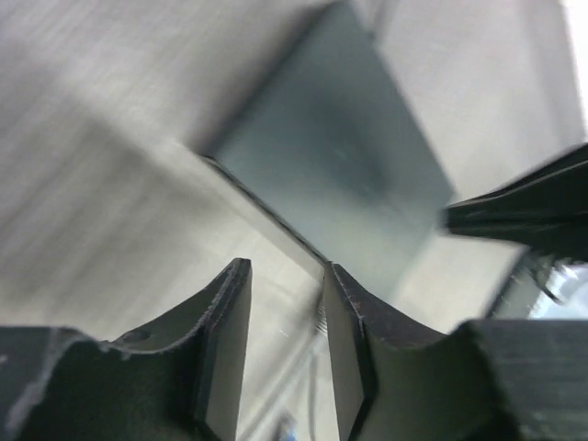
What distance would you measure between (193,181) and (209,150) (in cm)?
1.7

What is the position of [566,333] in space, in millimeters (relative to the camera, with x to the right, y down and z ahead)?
(26, 11, 34)

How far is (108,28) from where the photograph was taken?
13.5 centimetres

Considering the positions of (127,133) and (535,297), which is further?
(535,297)

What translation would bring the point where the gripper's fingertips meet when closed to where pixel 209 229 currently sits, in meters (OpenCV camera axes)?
(-0.039, -0.015, 0.031)

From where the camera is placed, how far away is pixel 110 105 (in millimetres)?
141

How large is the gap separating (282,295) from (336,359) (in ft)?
0.372

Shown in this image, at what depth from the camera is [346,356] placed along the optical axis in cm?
9.1

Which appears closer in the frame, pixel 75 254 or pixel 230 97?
pixel 75 254

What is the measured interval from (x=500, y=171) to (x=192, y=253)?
31.1 cm

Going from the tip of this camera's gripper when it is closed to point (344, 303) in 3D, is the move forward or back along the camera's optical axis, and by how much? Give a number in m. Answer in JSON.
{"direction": "back", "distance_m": 0.053}

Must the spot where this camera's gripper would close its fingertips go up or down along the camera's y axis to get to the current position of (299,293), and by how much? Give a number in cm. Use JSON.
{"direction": "down", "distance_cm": 2.7}

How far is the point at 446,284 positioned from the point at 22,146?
0.335 metres

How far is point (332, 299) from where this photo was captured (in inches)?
4.76

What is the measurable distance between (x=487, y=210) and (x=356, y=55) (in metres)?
0.099

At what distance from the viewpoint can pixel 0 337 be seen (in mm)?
33

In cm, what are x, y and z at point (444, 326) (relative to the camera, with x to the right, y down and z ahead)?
(15.1, 10.5, 36.2)

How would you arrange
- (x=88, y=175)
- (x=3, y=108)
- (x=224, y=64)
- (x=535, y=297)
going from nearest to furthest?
(x=3, y=108) → (x=88, y=175) → (x=224, y=64) → (x=535, y=297)

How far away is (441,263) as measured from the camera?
12.85 inches

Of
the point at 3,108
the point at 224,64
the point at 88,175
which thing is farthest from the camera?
the point at 224,64

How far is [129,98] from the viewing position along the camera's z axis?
144 mm

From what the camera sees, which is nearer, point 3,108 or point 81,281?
point 3,108

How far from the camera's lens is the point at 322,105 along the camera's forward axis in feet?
0.561

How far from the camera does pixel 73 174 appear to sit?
140 mm

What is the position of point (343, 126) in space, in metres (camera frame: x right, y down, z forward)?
(0.024, -0.048, 0.182)

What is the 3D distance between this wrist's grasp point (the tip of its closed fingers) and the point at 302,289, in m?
0.084

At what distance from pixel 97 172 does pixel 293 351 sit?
0.162m
